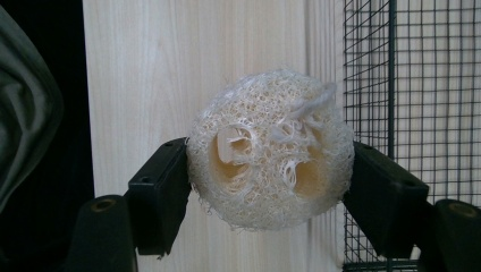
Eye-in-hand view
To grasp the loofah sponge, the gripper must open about 2.2 inches.
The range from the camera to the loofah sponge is 2.9 inches.
